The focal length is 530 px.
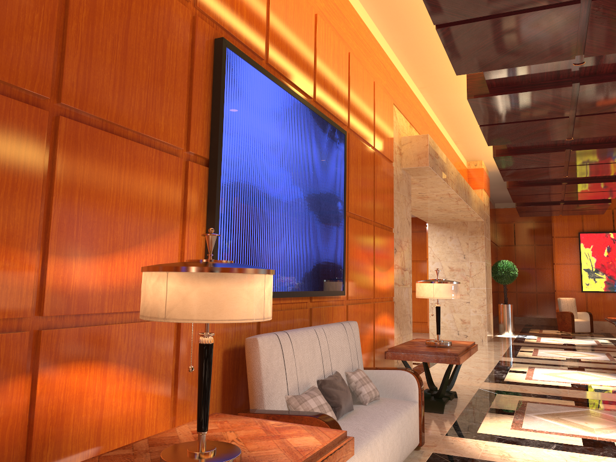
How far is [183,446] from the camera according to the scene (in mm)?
1840

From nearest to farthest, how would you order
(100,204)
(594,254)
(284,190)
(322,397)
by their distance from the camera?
(100,204), (322,397), (284,190), (594,254)

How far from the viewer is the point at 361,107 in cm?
537

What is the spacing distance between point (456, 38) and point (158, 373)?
139 inches

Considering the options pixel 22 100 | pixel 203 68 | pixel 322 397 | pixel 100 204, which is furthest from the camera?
pixel 322 397

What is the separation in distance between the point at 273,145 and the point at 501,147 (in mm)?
6006

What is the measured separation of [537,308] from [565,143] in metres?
11.5

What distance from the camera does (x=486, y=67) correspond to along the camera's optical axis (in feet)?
16.5

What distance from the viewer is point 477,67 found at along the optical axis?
5.05m

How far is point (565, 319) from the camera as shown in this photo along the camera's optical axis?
1467 centimetres

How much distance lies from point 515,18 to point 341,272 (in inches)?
96.1

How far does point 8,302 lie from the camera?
5.91ft

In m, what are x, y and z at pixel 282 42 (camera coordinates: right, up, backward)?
(-0.18, 1.19, -3.79)

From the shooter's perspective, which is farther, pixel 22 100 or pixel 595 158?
pixel 595 158

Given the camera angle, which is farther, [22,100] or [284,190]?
[284,190]

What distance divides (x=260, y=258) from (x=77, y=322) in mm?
1342

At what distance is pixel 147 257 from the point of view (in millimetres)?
2429

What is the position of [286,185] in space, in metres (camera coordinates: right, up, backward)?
(-0.15, 0.16, -3.64)

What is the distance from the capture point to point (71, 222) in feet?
6.74

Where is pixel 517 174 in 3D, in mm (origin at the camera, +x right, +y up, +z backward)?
(3833, 649, -9745)

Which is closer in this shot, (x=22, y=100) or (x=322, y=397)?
(x=22, y=100)

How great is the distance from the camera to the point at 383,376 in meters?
4.12

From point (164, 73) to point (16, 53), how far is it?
2.64 feet
